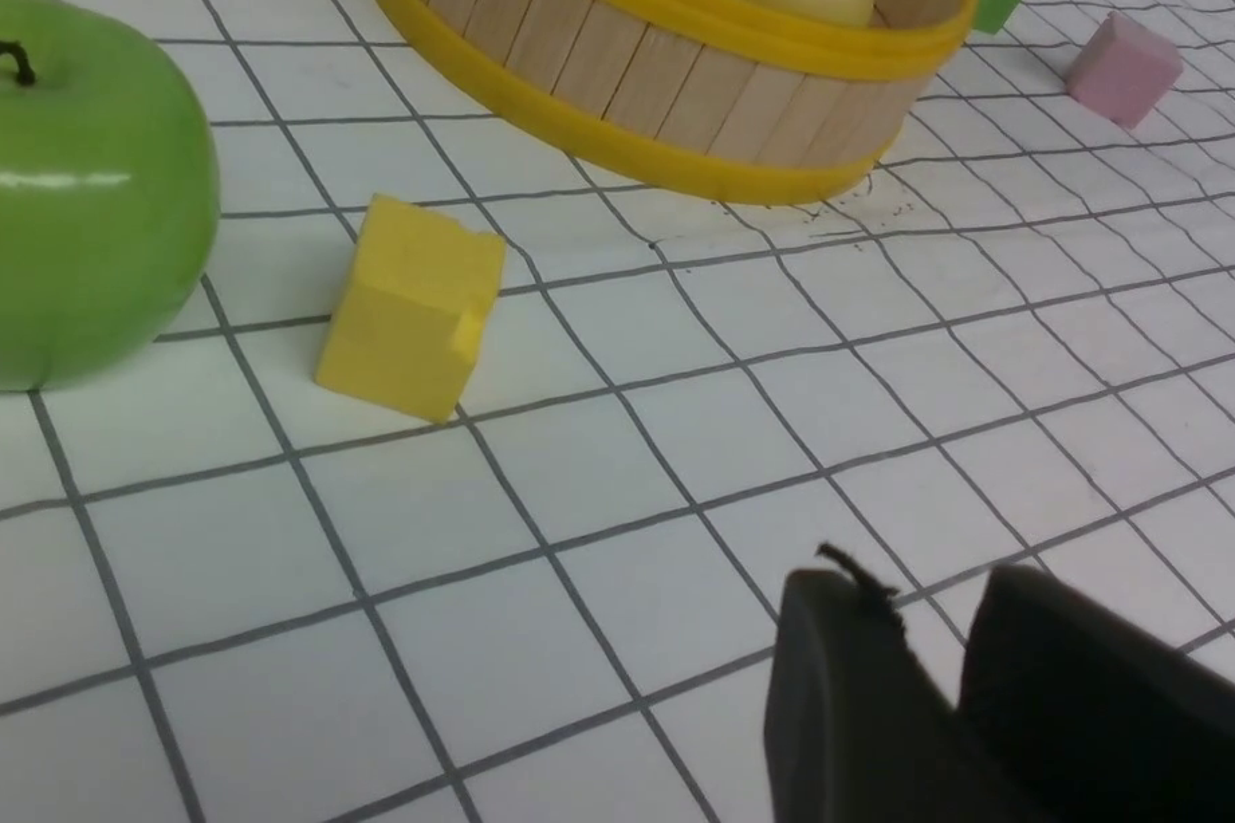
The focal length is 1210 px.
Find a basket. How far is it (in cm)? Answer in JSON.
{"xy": [731, 101], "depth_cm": 37.0}
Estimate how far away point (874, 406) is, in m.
0.348
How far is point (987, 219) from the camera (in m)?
0.453
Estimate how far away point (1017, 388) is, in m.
0.379
